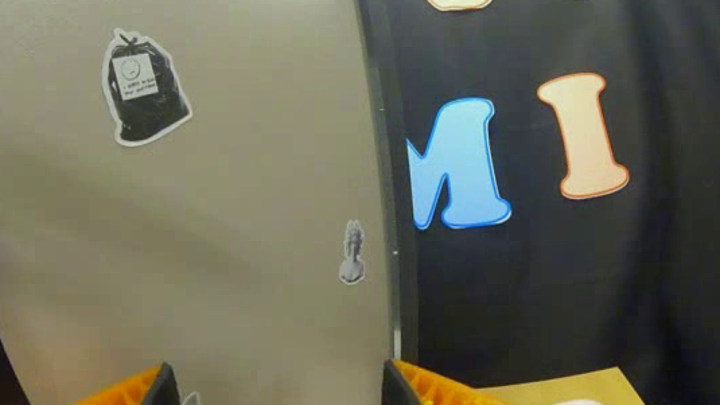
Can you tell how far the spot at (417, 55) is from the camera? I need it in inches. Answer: Depth: 37.4 in.
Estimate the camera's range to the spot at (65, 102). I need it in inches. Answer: Approximately 5.0 in.
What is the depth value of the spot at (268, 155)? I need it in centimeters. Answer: I'd say 22.8 cm.
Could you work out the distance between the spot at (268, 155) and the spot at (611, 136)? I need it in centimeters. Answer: Somewhere around 88.6 cm.
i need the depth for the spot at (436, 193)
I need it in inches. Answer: I'd say 35.5 in.
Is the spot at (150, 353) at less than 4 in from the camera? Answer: no
